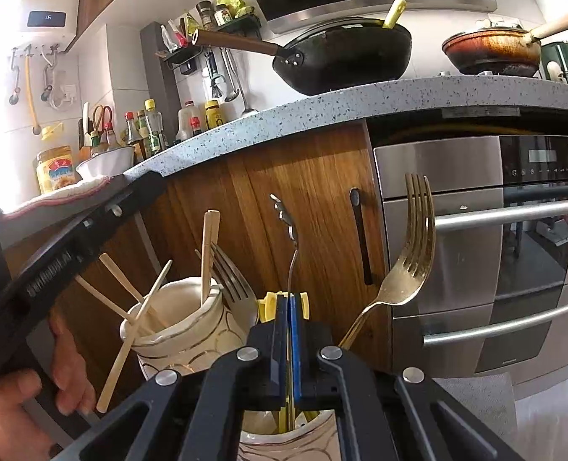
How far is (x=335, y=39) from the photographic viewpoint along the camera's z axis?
39.7 cm

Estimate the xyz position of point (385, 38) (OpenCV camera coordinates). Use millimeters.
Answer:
(206, -399, 393)

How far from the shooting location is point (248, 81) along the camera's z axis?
2.857ft

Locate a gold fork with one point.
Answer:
(407, 259)

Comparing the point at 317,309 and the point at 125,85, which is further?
the point at 125,85

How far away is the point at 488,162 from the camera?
0.275 meters

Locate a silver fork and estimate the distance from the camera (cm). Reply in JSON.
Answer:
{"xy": [233, 280], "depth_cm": 16.6}

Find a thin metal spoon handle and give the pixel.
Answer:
(291, 259)

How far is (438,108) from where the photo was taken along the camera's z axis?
0.255 m

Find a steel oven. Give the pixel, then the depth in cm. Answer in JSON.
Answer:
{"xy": [499, 238], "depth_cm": 30.1}

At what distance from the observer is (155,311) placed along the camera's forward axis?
0.183 meters

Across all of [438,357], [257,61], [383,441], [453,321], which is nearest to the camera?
[383,441]

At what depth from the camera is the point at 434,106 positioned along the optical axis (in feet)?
0.834

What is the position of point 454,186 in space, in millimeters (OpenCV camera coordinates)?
(242, -66, 306)

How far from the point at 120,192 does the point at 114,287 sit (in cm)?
40.0

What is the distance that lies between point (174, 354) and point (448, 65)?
1.064 meters

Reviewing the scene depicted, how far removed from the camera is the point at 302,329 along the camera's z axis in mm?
93

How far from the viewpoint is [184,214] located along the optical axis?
1.514 feet

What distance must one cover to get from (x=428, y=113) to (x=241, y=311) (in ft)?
1.335

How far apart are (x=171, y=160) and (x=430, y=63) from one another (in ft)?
2.929

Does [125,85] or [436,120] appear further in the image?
[125,85]
